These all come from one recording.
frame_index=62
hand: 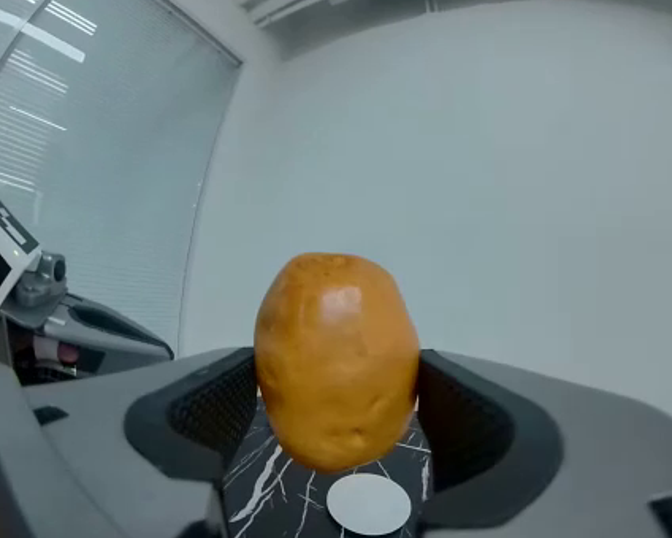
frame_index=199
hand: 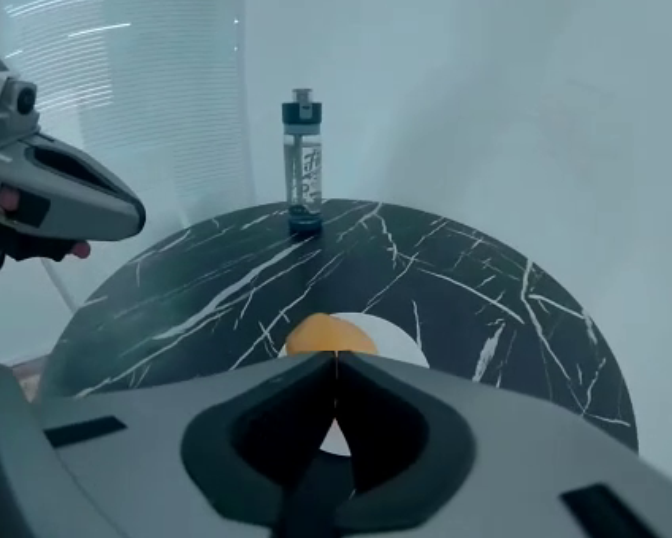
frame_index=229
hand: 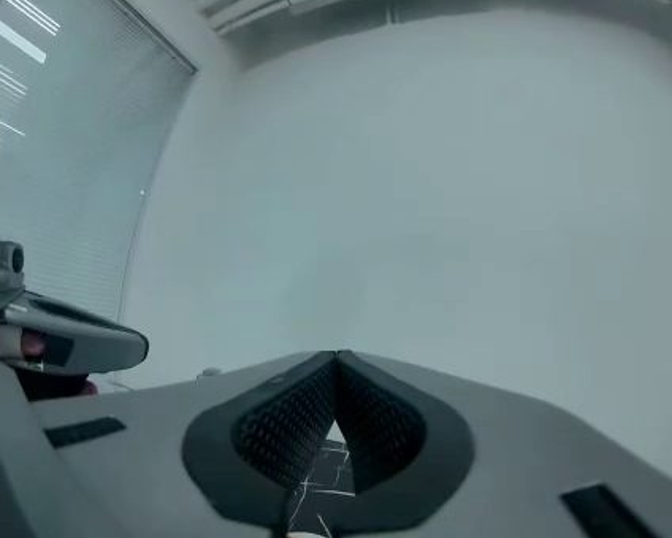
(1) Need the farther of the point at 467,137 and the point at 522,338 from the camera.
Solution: point at 467,137
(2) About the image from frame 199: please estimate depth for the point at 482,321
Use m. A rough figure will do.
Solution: 0.29
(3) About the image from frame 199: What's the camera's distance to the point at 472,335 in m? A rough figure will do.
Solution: 0.27
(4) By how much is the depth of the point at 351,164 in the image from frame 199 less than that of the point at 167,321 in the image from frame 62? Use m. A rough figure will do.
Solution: 0.32
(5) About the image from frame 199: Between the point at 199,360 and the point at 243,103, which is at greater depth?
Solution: point at 243,103
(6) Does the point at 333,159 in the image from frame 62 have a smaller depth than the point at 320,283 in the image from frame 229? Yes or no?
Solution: no
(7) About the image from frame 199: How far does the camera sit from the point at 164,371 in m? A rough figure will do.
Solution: 0.23
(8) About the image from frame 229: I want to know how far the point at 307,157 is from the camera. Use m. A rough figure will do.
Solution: 0.97
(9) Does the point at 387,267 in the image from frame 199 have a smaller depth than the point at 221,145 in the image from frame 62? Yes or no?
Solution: yes
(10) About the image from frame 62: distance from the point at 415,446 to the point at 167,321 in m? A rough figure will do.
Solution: 1.17
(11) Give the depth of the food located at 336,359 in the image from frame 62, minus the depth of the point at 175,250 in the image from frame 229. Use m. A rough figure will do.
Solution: -1.07
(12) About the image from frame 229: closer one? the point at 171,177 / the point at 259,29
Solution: point at 171,177
